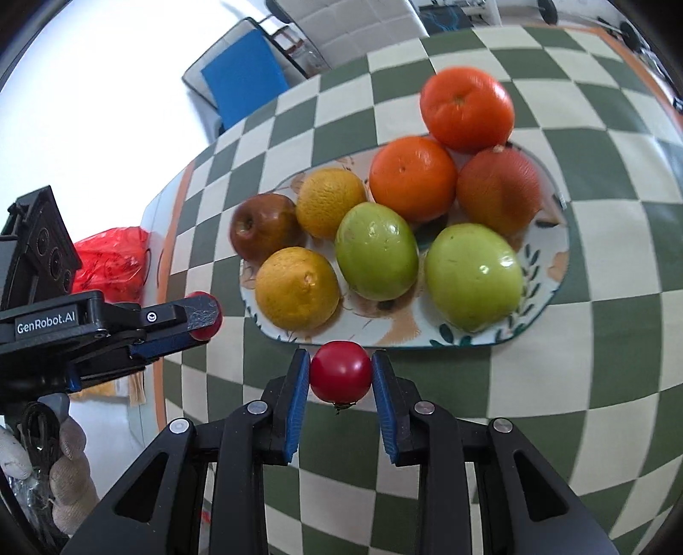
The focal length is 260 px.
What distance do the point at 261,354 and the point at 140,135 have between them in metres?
0.893

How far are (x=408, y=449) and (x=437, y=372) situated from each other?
112mm

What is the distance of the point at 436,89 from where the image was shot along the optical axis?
0.385 feet

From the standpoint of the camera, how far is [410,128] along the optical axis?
207mm

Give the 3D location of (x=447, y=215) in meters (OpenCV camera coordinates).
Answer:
(0.076, -0.053, 0.170)

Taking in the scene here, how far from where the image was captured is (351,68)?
26.5 centimetres

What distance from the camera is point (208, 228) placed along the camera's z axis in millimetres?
351

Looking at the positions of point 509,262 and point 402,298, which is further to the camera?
point 402,298

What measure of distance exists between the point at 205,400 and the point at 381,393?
0.296 meters

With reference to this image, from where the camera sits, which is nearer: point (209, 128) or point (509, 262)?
point (509, 262)

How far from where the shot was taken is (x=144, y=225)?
580 mm

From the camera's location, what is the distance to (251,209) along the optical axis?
194 millimetres

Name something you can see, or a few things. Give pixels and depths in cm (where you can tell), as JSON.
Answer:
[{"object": "full fruit plate", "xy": [551, 273], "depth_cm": 11.7}, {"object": "checkered bench", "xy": [619, 342]}]

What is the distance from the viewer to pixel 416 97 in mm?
208

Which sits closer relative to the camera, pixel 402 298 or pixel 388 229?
pixel 388 229

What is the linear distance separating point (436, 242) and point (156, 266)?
1.809 ft

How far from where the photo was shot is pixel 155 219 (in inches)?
20.70

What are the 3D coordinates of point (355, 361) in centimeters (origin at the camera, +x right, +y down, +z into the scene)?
(0.7, 3.2, 11.5)
